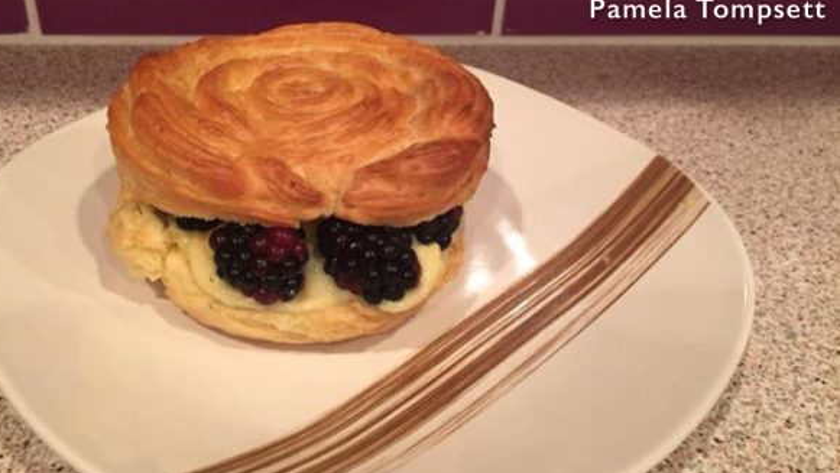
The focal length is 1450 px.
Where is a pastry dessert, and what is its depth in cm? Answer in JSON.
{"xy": [297, 177], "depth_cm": 33.1}
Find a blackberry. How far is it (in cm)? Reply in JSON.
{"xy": [367, 259], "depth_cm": 33.3}
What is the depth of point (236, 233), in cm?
33.5
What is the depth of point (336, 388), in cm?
33.3
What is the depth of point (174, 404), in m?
0.323
